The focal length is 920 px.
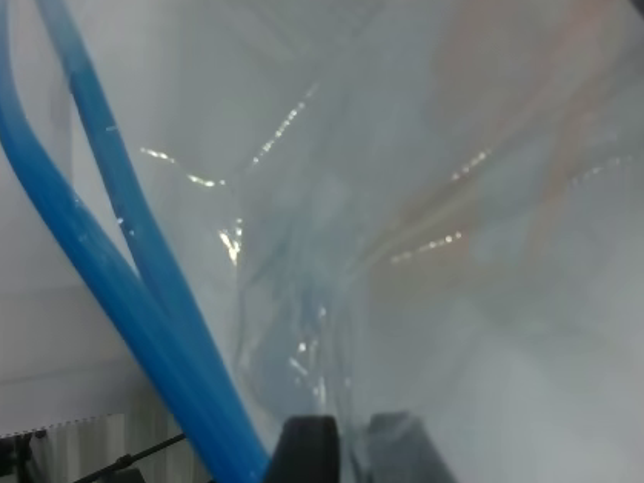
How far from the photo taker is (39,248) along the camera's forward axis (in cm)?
103.6

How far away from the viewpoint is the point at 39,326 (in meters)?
1.695

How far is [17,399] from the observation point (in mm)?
1761

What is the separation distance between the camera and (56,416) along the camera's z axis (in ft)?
5.983

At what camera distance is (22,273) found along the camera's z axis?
3.437 feet

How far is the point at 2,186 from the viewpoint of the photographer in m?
0.971
